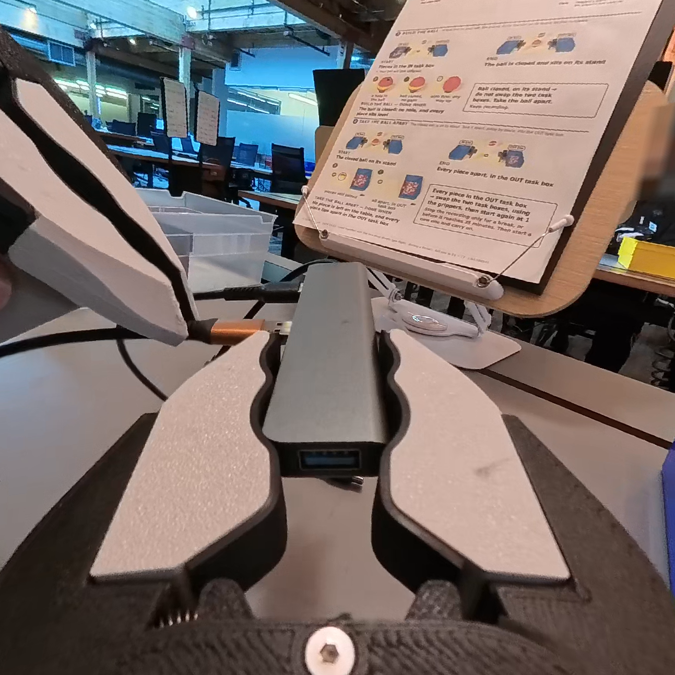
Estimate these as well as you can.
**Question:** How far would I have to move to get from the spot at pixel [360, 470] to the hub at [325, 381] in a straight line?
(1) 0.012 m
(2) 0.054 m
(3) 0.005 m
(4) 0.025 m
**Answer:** 4

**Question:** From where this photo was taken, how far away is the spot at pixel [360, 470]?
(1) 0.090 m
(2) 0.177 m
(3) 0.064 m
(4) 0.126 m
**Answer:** 1

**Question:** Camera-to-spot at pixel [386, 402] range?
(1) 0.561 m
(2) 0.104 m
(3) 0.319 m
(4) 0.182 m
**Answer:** 2

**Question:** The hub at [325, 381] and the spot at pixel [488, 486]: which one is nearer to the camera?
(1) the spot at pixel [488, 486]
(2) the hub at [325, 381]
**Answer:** 1

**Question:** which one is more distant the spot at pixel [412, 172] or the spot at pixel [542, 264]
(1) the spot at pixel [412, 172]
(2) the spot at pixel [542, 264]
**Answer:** 1

